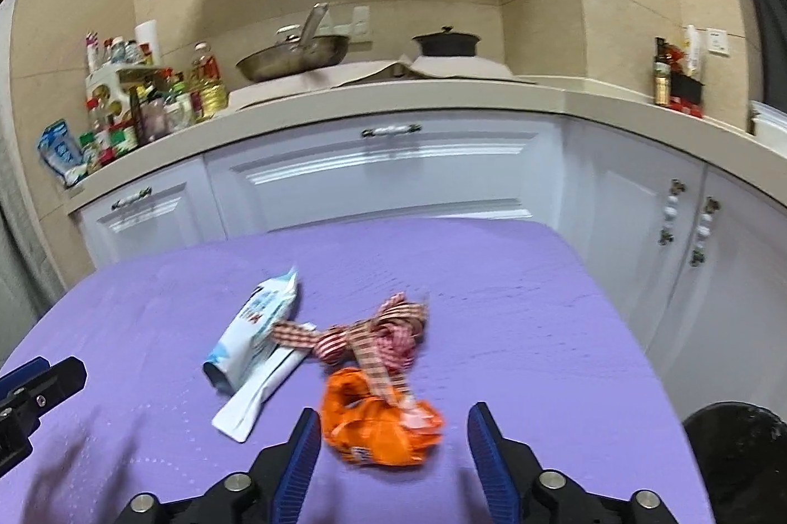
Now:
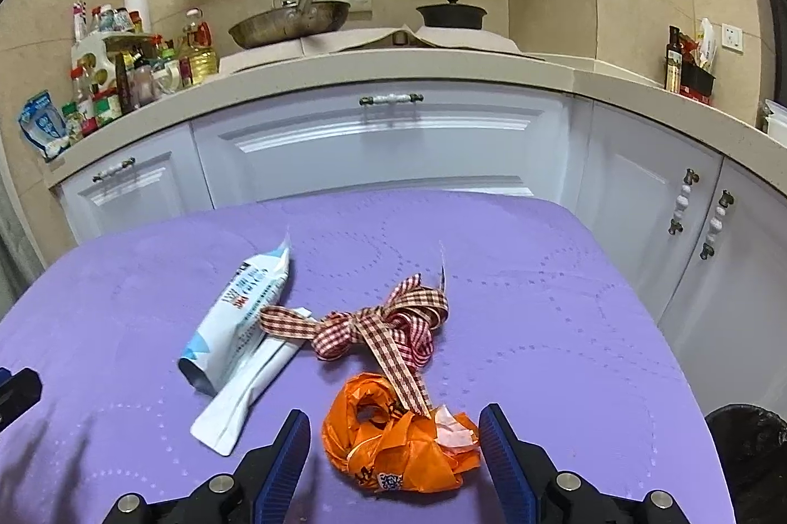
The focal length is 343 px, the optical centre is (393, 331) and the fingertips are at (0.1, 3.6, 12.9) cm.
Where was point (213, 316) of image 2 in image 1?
[232, 329]
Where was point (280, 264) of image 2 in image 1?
[288, 287]
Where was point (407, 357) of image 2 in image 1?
[392, 359]
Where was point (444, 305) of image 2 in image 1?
[424, 316]
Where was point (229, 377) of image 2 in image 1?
[246, 379]
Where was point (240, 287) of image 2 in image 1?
[255, 306]
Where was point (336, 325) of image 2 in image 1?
[334, 334]
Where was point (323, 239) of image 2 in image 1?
[326, 264]
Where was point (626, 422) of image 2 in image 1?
[593, 417]
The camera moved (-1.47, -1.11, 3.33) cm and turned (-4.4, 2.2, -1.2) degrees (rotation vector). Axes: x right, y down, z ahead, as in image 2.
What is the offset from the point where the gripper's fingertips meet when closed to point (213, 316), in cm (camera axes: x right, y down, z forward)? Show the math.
In image 1: (232, 329)
Lens distortion: large, but it mostly cancels out here
Without the rotation = (232, 329) rotated by (4.4, -2.2, 1.2) degrees = (215, 299)
Shift in y = 299 - 316 = -17 px
Pixels from centre = 299 - 331 = -32 px
Depth = (focal length · move down - pixels from centre · move ahead) / shift = (343 · (-1.11) - (-32) · 3.33) / (-17) = (-380.73 - (-106.56)) / (-17) = -274.17 / (-17) = 16.1 cm
Right of the camera ≈ -9.4 cm
Down from the camera ≈ -0.8 cm
From the fingertips = (right, down, depth) - fingertips = (-9.4, -0.8, 16.1) - (0.1, 3.6, 12.9) = (-9.5, -4.4, 3.2) cm
Would the fingertips close on that exact spot? no
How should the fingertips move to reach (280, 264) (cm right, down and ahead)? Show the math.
In image 1: (288, 287)
Lens distortion: small
Without the rotation = (288, 287) rotated by (4.4, -2.2, 1.2) degrees = (273, 257)
Shift in x = 273 - 280 = -7 px, too small to triangulate
Estimated depth ≈ 21.2 cm
Right of the camera ≈ -7.4 cm
Down from the camera ≈ -4.4 cm
From the fingertips = (right, down, depth) - fingertips = (-7.4, -4.4, 21.2) - (0.1, 3.6, 12.9) = (-7.5, -8.0, 8.3) cm
Would the fingertips close on that exact spot? no
